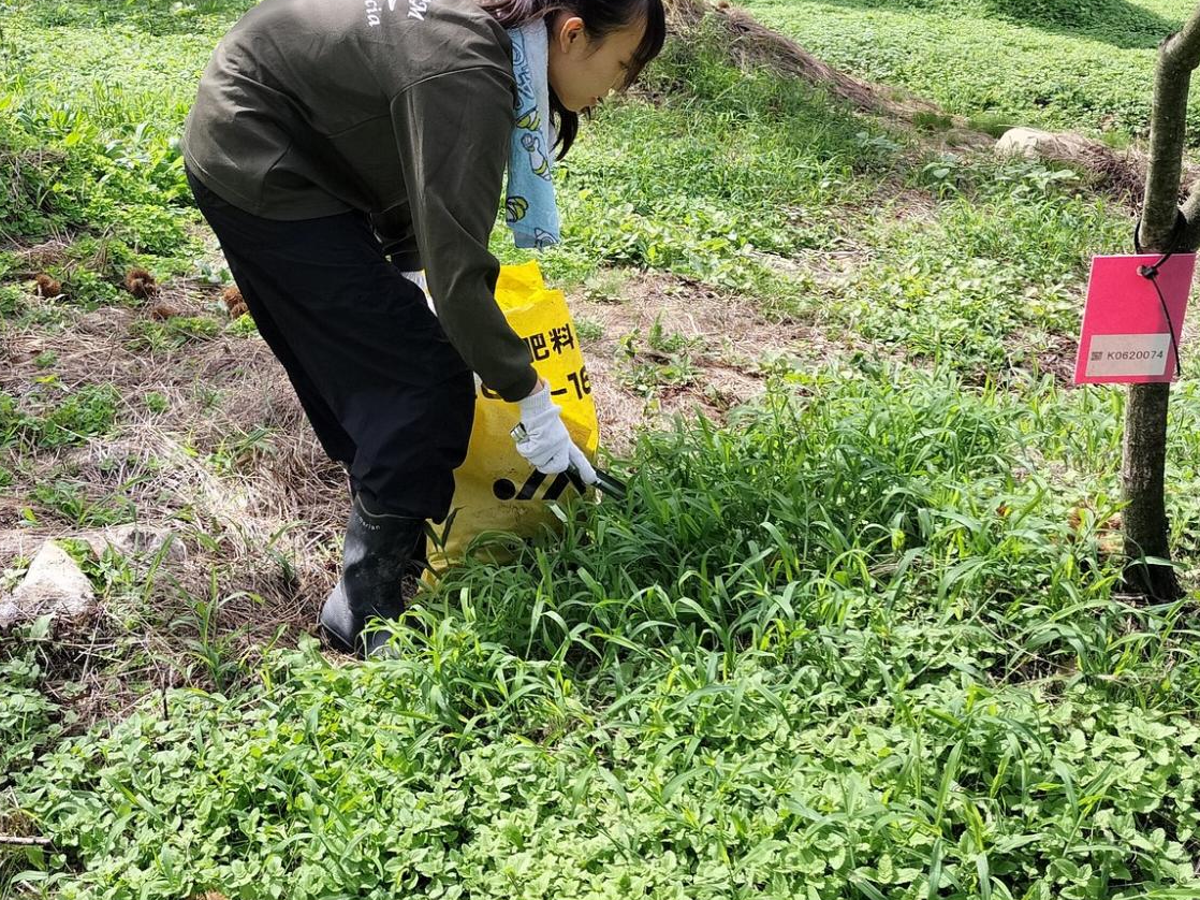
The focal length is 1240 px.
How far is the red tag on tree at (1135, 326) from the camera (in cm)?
221.5
